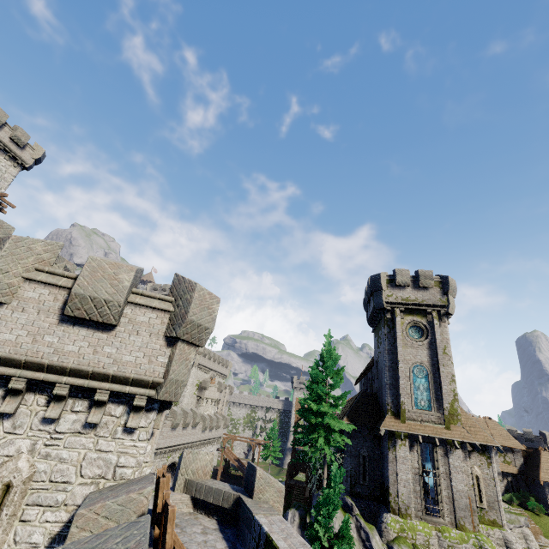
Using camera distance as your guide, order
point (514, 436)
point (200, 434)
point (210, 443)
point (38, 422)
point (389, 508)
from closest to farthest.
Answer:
point (38, 422) → point (389, 508) → point (200, 434) → point (210, 443) → point (514, 436)

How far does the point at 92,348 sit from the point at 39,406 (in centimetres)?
185

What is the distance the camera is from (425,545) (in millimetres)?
19125

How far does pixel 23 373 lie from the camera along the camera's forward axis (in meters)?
7.13

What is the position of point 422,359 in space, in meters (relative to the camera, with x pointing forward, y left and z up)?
(25.00, -13.48, -7.77)

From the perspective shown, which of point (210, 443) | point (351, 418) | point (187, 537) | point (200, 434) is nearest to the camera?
point (187, 537)

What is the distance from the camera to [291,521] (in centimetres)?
2522

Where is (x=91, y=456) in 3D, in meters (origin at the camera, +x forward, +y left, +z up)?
(7.32, 4.88, -4.86)

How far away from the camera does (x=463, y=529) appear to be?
19.4 metres

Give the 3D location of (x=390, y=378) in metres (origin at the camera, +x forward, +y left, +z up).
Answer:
(24.89, -10.54, -9.45)

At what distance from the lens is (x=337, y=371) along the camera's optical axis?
82.5 feet

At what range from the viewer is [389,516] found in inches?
801

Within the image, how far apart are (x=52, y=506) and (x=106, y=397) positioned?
2.57 meters

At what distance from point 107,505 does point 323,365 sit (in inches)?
801

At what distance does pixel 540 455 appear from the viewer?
115ft

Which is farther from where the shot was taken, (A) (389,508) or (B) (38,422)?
(A) (389,508)

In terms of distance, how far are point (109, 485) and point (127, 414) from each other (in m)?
1.66

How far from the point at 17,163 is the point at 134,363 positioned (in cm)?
3884

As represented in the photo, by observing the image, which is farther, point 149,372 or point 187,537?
point 187,537

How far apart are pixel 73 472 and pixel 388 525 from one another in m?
22.6

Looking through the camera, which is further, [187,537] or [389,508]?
[389,508]

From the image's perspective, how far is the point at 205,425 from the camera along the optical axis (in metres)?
41.8

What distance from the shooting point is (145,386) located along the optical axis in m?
7.99
